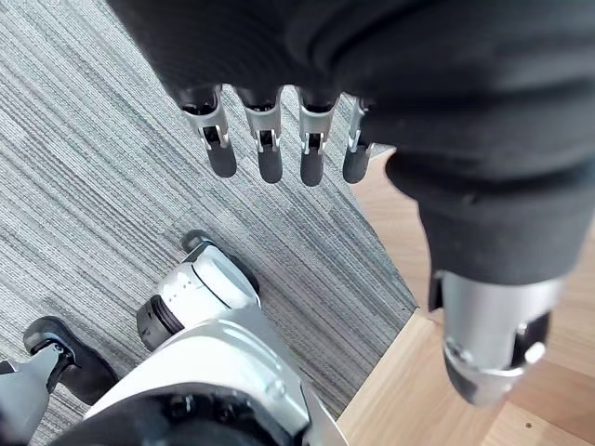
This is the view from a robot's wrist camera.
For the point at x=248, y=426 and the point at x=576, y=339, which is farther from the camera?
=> the point at x=576, y=339
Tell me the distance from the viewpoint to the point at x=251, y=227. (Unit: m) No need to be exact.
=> about 0.62 m
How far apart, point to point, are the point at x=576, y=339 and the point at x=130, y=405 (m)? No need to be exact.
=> about 0.54 m
